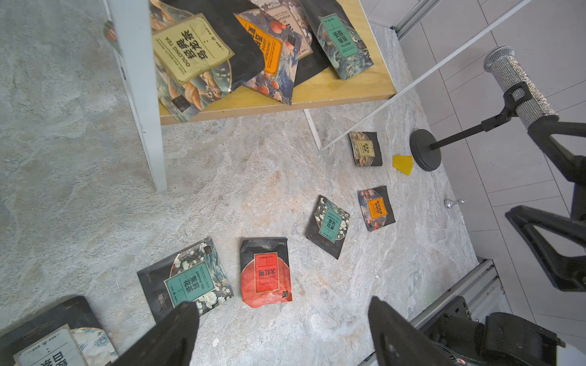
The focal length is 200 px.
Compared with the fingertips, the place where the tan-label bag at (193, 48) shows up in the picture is higher.
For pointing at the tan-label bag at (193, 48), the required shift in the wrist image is up.
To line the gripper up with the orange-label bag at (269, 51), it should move 1.3cm to the left and 11.0cm up.
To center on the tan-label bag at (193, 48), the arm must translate left.
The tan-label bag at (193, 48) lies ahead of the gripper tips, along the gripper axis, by 11.2cm.
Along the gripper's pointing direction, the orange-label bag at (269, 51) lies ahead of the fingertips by 14.6cm.
